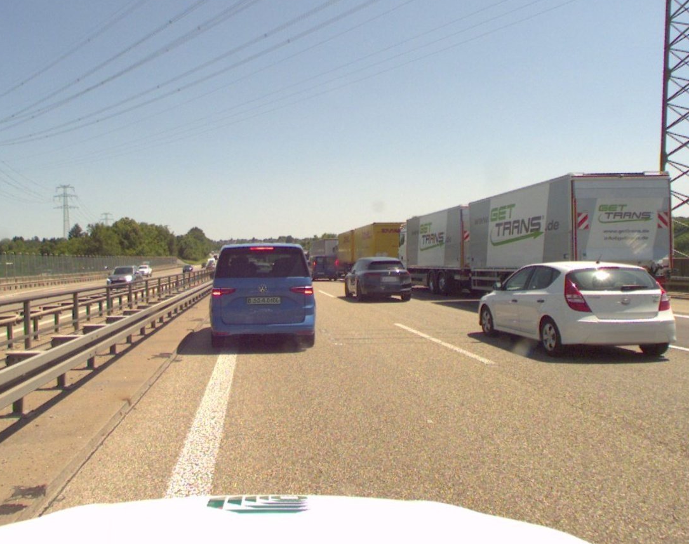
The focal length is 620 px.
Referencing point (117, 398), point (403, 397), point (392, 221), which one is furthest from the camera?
point (392, 221)

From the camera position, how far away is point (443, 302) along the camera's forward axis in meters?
23.3

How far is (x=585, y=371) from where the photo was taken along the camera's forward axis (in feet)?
29.3

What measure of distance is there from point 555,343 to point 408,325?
5013 millimetres

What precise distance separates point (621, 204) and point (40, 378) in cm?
1518

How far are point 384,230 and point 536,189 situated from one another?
24436 mm

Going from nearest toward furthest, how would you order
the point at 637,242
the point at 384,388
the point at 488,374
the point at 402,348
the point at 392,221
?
the point at 384,388, the point at 488,374, the point at 402,348, the point at 637,242, the point at 392,221

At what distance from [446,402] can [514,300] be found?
17.0 ft

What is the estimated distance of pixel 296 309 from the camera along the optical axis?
34.5 ft

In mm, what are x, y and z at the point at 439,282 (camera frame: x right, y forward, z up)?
(3926, 27948, -432)

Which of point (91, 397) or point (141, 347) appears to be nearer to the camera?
point (91, 397)

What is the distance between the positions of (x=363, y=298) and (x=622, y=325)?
14.5m

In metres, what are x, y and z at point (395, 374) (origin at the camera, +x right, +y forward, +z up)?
(0.62, 8.54, -1.37)

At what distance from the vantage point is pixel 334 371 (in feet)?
28.7

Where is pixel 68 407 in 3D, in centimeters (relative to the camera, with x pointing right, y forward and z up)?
(-284, 597, -138)

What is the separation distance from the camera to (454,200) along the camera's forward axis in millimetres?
25065

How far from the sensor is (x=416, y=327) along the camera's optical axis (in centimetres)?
1458

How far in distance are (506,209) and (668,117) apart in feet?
159

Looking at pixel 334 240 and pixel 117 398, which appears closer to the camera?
pixel 117 398

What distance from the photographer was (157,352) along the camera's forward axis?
9.81 metres

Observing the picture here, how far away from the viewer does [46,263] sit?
66586 mm

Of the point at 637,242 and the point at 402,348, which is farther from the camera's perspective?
the point at 637,242

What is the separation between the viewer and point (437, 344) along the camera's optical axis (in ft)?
37.8
